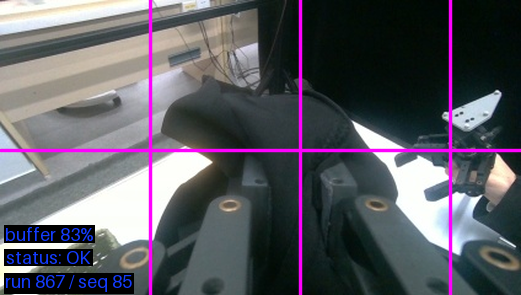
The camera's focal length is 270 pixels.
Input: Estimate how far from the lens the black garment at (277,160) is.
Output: about 0.090 metres
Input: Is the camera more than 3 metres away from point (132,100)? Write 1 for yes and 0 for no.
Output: 0
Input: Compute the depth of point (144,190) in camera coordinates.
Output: about 0.551 metres
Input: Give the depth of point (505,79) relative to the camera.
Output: about 0.898 metres
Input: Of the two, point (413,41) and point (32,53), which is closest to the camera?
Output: point (32,53)
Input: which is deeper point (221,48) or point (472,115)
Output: point (221,48)
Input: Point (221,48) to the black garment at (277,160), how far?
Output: about 1.719 metres
